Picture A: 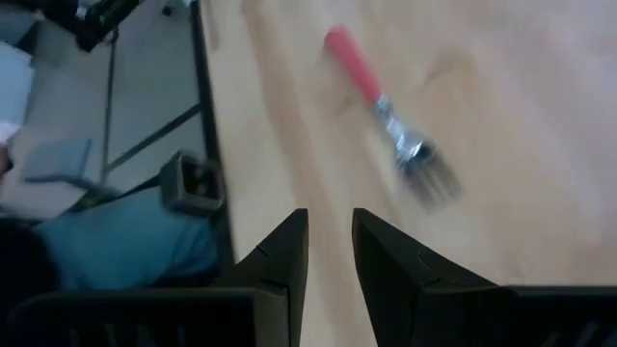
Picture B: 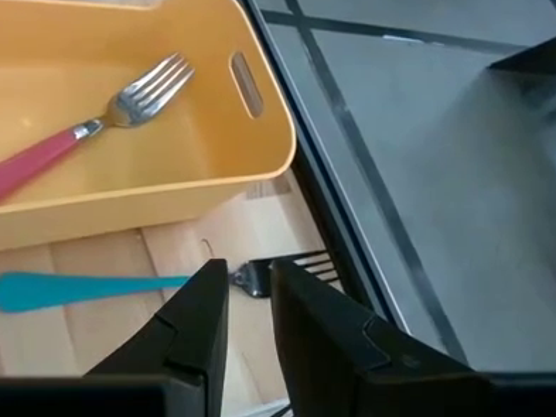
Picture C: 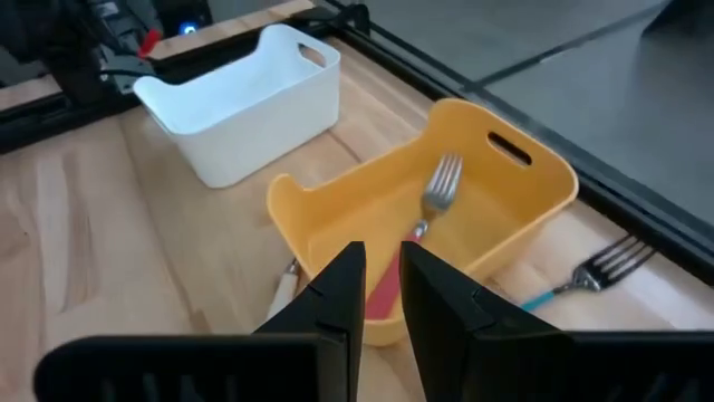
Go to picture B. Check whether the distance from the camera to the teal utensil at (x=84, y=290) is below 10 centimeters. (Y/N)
N
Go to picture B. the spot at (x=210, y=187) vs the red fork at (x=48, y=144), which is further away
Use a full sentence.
Of the two, the spot at (x=210, y=187) and the red fork at (x=48, y=144), the farther is the red fork at (x=48, y=144).
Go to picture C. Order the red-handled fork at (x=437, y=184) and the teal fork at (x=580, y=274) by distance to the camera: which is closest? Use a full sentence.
Checking the red-handled fork at (x=437, y=184) against the teal fork at (x=580, y=274), the one with less depth is the teal fork.
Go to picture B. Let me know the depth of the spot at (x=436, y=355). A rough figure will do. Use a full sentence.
The z-distance from the camera to the spot at (x=436, y=355) is 7 centimeters.
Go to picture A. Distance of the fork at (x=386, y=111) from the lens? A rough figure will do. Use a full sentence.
From the look of it, the fork at (x=386, y=111) is 24 centimeters from the camera.
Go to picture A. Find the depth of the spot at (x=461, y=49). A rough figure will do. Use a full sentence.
The spot at (x=461, y=49) sits 22 centimeters from the camera.
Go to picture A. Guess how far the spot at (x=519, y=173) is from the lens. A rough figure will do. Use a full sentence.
The spot at (x=519, y=173) appears at a camera distance of 18 centimeters.
